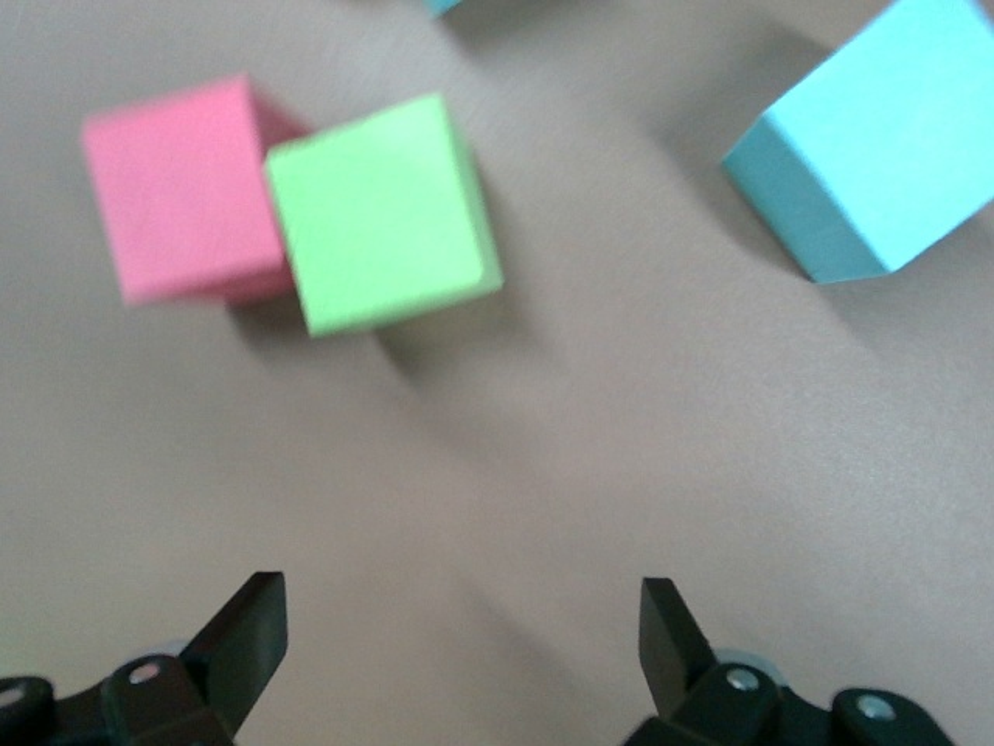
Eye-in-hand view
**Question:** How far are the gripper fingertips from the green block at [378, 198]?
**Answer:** Distance is 126 mm.

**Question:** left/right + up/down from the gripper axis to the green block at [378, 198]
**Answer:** The gripper should go 29 mm to the left and 117 mm up.

